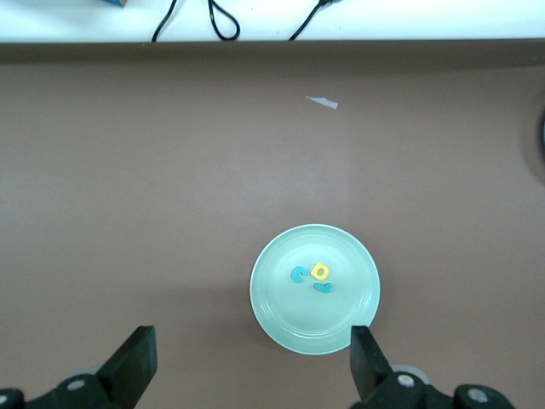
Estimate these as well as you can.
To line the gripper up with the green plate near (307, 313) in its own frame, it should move 0.06 m right and 0.13 m down.
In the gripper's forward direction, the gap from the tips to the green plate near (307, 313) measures 0.34 m.
